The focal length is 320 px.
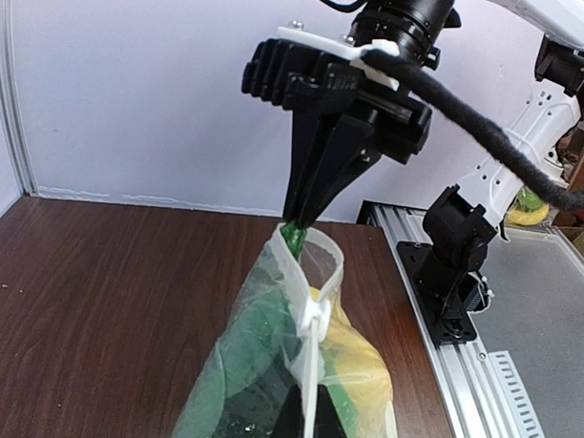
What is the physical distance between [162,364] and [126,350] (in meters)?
0.045

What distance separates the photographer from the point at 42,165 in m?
0.511

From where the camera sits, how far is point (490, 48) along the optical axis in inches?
16.75

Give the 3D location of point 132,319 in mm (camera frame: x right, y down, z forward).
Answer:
(-186, 114, 329)

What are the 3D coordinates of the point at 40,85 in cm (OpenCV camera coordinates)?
(-45.4, -24.4, 42.5)

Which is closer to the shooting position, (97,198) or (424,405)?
(424,405)

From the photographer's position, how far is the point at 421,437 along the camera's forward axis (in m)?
0.254

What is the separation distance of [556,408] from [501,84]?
20.93 inches

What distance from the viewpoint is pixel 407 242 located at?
20.18 inches

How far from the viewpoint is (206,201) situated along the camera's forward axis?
58.3cm

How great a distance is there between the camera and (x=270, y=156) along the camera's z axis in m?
0.540

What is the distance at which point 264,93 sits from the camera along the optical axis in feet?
0.368

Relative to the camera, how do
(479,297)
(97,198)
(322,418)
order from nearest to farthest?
(322,418)
(479,297)
(97,198)

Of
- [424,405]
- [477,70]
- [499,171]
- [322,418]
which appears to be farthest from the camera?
[477,70]

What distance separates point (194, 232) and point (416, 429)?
39.7 cm

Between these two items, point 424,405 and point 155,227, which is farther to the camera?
point 155,227

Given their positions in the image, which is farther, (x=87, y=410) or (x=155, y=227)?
(x=155, y=227)

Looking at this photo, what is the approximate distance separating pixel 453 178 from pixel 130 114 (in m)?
0.613

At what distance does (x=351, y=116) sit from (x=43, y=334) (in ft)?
1.282

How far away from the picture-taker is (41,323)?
29.1 centimetres

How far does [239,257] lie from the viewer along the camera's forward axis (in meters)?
0.444

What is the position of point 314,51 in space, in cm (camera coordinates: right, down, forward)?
(0.7, -5.9, 10.2)

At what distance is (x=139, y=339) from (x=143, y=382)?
2.12 inches
